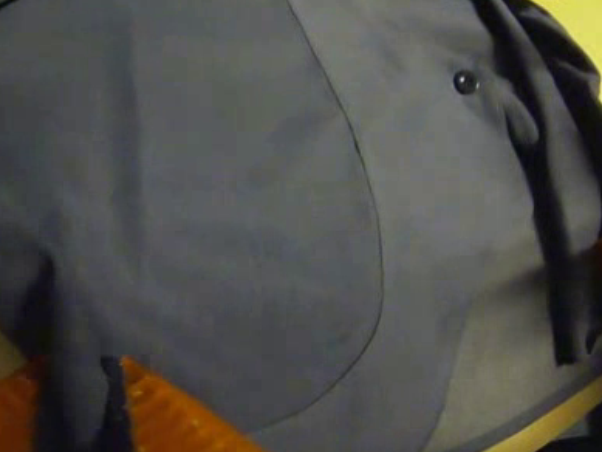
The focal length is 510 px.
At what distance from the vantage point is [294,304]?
183 mm

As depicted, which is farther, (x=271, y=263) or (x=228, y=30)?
(x=228, y=30)

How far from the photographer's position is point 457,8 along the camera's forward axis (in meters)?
0.333

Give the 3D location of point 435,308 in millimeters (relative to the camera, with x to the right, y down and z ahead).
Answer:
(61, 40, 208)

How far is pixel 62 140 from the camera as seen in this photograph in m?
0.173

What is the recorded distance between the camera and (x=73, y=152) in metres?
0.172

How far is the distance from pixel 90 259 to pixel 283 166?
3.66 inches

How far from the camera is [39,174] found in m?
0.161

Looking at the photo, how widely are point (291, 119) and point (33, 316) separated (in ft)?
0.479

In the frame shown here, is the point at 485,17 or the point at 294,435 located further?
the point at 485,17

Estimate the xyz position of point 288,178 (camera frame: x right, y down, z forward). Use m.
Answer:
(-0.005, -0.022, 0.208)

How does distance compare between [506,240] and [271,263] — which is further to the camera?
[506,240]

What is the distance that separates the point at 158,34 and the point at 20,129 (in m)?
0.091

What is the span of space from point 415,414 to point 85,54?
22.5cm

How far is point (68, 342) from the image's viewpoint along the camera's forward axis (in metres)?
0.134

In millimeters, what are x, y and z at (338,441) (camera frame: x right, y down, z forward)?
(21, 86, 165)

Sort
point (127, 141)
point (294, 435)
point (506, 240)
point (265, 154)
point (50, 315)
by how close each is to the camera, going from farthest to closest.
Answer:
point (506, 240) > point (265, 154) > point (127, 141) > point (294, 435) > point (50, 315)

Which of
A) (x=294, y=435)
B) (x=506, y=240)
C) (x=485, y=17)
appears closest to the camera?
(x=294, y=435)

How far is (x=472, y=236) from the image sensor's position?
0.770ft

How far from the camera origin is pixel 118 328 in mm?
150

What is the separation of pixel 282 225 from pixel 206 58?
9.9cm

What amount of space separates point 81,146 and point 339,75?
0.141 meters

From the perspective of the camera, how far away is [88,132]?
0.179 m
